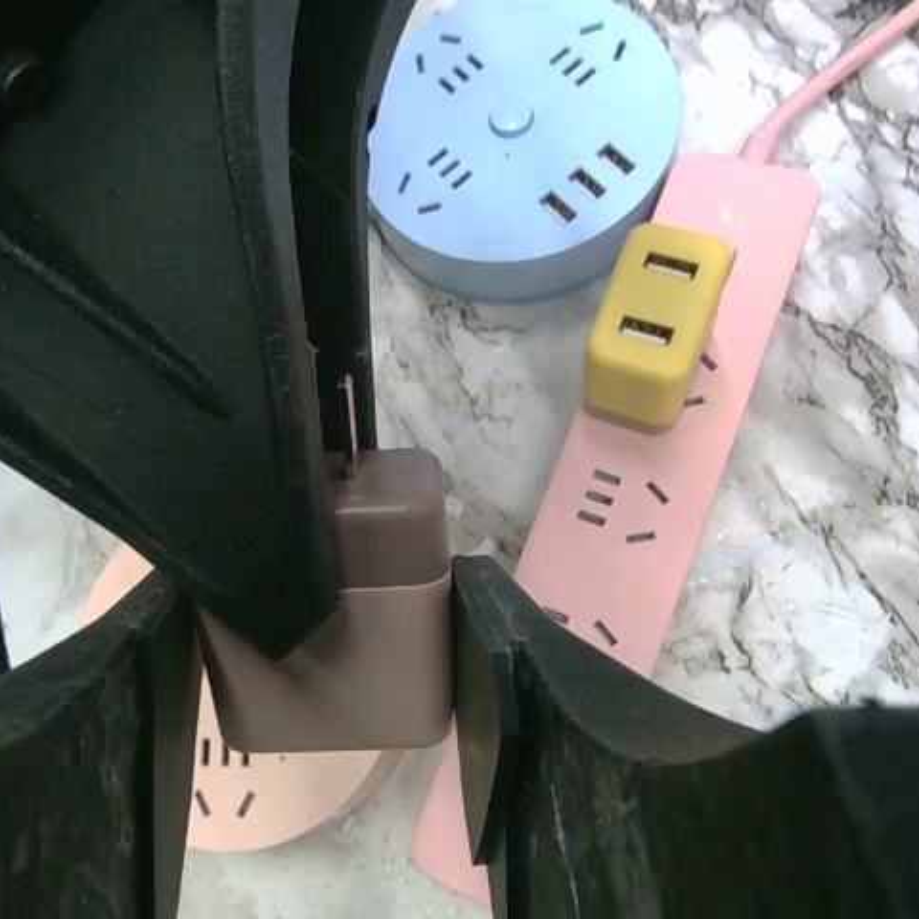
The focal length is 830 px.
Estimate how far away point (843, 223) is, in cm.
26.7
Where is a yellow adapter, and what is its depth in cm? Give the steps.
Position in the image: (661, 301)
Opposite edges: (599, 308), (706, 345)
Apparent size = √((706 - 599)² + (345 - 308)²) = 113 px
Real size ≈ 2.6 cm
Distance = focal length · real size / apparent size = 830 · 2.6 / 113 = 19.1 cm
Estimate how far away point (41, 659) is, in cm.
9.5
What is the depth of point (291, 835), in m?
0.23
